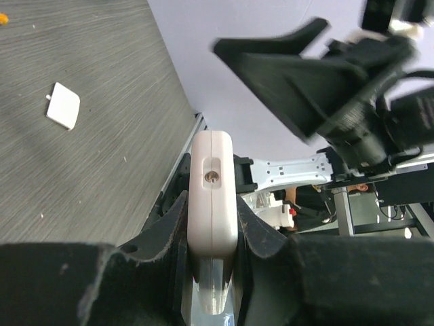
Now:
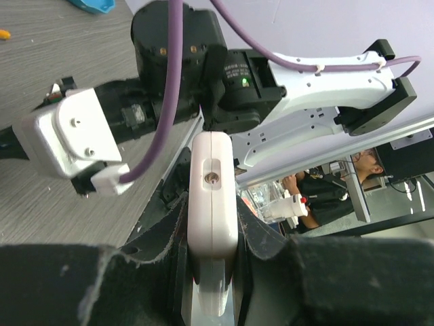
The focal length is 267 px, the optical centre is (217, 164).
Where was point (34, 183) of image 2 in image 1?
[24, 211]
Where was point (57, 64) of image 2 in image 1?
[60, 57]
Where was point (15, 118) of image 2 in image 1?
[6, 127]
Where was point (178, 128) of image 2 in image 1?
[179, 131]
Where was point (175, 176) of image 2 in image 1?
[175, 189]
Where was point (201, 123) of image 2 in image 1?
[201, 125]
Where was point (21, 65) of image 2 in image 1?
[18, 58]
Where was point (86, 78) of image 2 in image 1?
[92, 74]
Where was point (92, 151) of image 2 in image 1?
hidden
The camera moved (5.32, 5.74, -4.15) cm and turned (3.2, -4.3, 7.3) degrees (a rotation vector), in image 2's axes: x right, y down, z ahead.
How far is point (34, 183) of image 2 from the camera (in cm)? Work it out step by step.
Same point in image 1: (24, 211)
Lens distortion: small
With the camera's turn undone = (24, 211) rotated by (-3.2, 4.3, -7.3) degrees = (59, 246)
Shift in y = 246 - 183 = 63 px
Pixels from centre = 246 - 164 = 82 px
Depth = (focal length * move down - pixels from centre * move ahead) / shift = (267 * 5.74 - 82 * (-4.15)) / 63 = (1532.58 - (-340.3)) / 63 = 1872.88 / 63 = 29.7 cm
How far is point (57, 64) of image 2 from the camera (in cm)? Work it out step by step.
Same point in image 1: (60, 57)
Lens distortion: small
With the camera's turn undone = (60, 57) rotated by (-3.2, 4.3, -7.3) degrees = (78, 96)
Shift in y = 96 - 64 = 32 px
Pixels from centre = 96 - 164 = -68 px
Depth = (focal length * move down - pixels from centre * move ahead) / shift = (267 * 5.74 - (-68) * (-4.15)) / 32 = (1532.58 - 282.2) / 32 = 1250.38 / 32 = 39.1 cm
